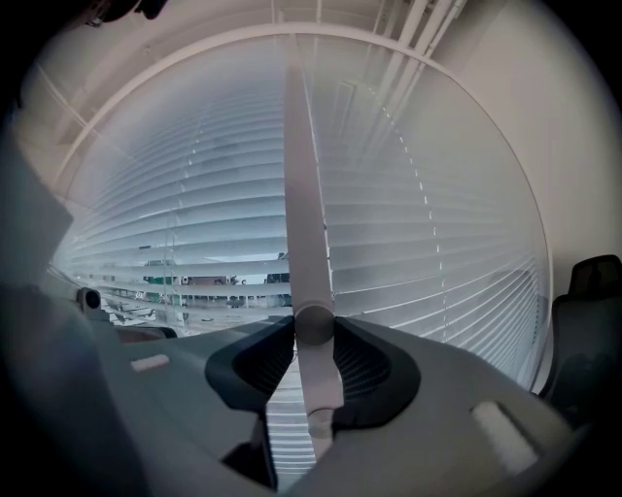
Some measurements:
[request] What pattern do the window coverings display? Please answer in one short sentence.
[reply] The window coverings display a pattern of repeated parallel stripes formed by their slats.
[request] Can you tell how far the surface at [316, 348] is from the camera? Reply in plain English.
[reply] The surface at [316, 348] sits about 101 millimeters away.
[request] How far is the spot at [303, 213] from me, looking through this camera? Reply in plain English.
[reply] Looks like 115 millimeters.
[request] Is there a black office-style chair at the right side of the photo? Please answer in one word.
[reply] Yes
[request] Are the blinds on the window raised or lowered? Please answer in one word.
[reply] Lowered
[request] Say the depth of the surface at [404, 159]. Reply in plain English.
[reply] It's roughly 182 millimeters from the lens.
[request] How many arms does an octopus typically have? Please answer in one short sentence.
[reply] An octopus typically has eight arms.
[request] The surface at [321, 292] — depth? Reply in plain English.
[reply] Its depth is about 107 millimeters.
